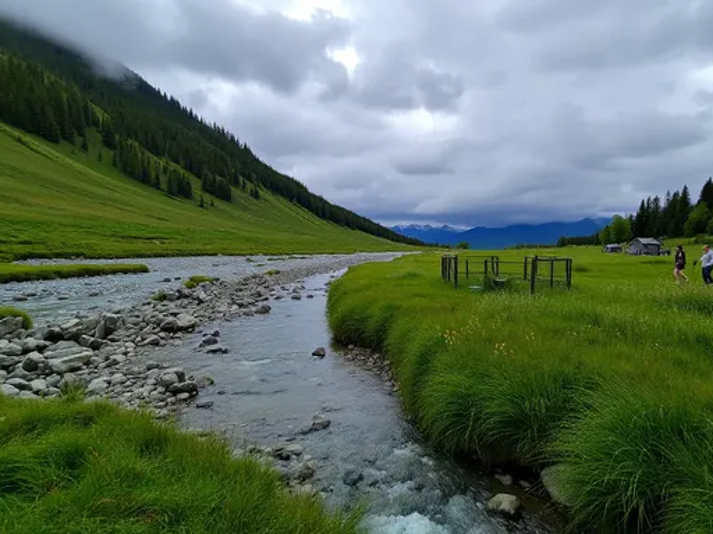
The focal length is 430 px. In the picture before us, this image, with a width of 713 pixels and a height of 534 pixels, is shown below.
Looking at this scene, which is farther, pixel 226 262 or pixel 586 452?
pixel 226 262

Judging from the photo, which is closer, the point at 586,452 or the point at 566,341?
the point at 586,452

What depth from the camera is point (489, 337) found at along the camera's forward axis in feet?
35.8

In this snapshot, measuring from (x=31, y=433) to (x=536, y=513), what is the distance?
7.73 meters

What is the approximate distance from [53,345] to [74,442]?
12.8 m

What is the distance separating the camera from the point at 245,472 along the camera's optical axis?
578 cm

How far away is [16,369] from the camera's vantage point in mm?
13074

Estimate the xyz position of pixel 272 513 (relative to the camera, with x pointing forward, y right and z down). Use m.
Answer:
(4.87, -0.94, 2.81)

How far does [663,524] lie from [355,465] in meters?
5.03

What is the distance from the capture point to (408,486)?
24.6 ft

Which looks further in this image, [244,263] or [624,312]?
[244,263]

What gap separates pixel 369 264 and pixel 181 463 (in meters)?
53.8

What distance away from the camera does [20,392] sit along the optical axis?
10.8 metres

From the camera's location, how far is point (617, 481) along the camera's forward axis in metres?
5.54

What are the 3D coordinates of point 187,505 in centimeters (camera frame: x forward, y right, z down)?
(462, -179, 255)

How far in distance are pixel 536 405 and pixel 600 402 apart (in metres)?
1.24

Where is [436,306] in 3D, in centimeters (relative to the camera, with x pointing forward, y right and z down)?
(1683, 323, 160)

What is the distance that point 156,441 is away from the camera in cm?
650

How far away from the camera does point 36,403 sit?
776 cm

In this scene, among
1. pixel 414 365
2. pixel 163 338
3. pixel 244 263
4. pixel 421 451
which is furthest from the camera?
pixel 244 263

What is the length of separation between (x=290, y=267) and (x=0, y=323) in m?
50.7

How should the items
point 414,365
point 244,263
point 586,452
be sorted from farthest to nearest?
1. point 244,263
2. point 414,365
3. point 586,452

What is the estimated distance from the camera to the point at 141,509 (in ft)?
14.9
